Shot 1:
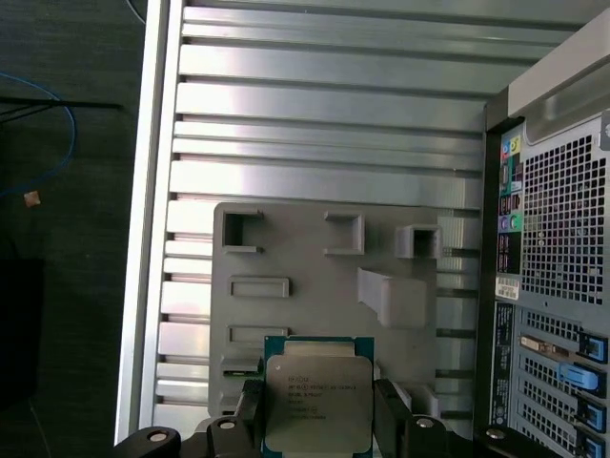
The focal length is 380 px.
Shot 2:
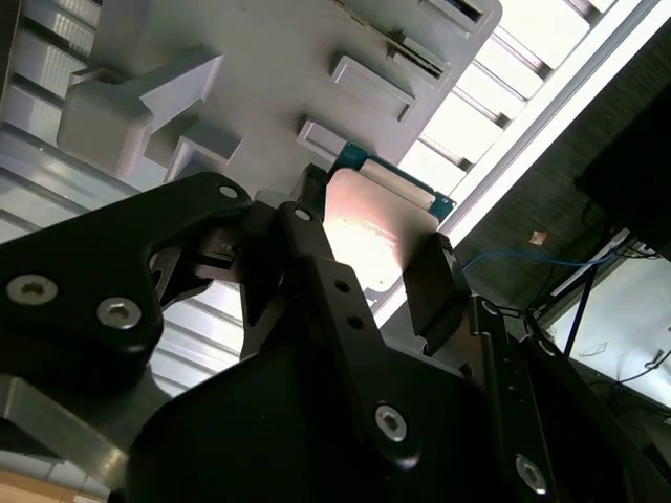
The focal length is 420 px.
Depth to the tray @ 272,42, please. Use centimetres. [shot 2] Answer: 26.5 centimeters.
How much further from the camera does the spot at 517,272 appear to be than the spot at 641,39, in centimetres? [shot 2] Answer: 113.8 centimeters.
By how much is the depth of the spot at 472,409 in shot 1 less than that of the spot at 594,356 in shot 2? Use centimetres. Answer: 103.1 centimeters.
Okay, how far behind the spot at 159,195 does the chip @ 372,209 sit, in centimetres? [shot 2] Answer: 4.9 centimeters.
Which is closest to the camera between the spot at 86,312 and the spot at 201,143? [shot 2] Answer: The spot at 86,312.
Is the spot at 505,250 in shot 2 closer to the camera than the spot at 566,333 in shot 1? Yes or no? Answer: No.
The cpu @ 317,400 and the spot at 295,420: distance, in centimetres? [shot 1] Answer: 1.2 centimeters.
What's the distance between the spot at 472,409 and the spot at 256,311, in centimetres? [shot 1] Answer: 23.3 centimeters.
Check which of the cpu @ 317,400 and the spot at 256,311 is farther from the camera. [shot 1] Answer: The spot at 256,311.
